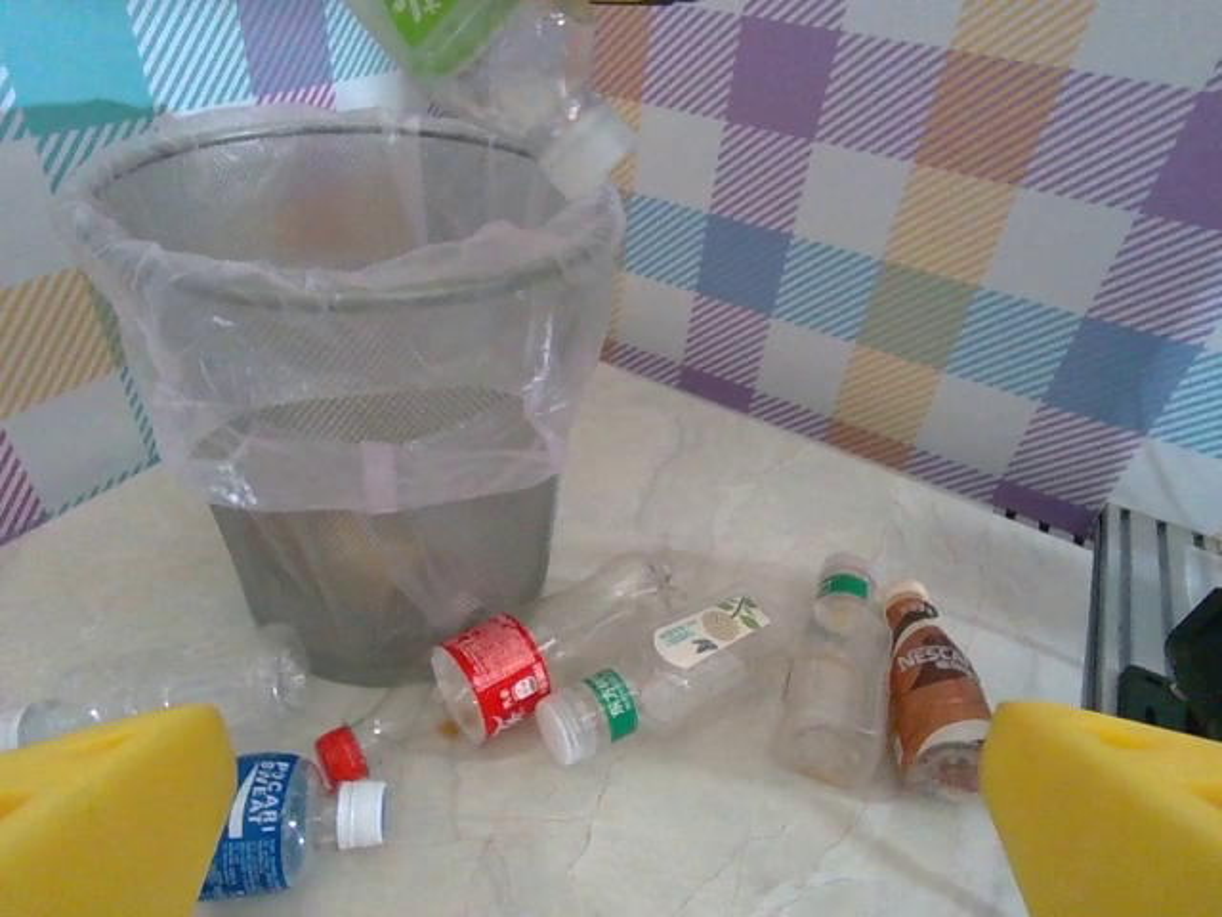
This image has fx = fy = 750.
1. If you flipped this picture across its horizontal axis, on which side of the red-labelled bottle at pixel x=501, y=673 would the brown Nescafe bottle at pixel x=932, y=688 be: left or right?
Right
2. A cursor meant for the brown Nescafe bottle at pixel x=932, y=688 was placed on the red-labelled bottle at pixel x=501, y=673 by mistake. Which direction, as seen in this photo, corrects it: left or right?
Right
